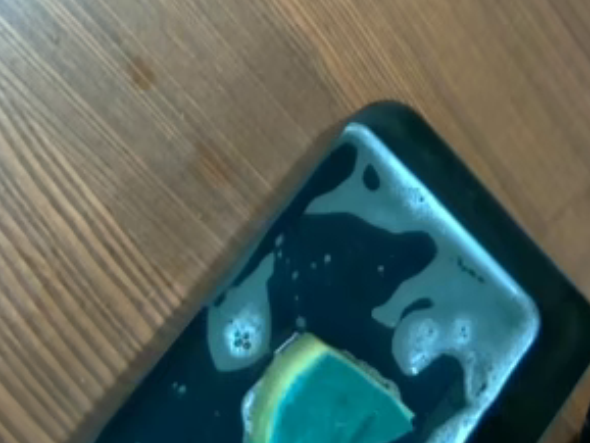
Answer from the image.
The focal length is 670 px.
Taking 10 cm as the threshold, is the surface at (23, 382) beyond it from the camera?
yes
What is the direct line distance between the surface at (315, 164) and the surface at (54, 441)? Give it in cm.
17.6 cm
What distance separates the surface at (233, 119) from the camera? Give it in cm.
31.1 cm
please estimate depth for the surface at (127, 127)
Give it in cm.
29.3 cm
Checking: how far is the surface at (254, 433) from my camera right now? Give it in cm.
32.2 cm
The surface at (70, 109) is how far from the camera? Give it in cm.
28.2 cm
